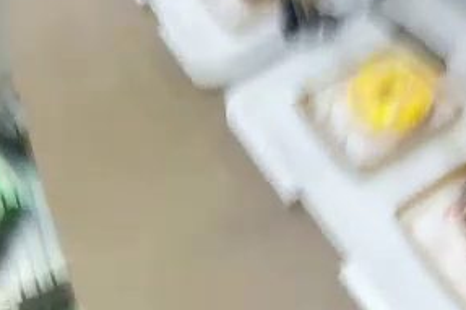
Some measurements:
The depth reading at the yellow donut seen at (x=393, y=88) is 60.6 centimeters.
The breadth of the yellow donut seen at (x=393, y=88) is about 9.3 centimeters.
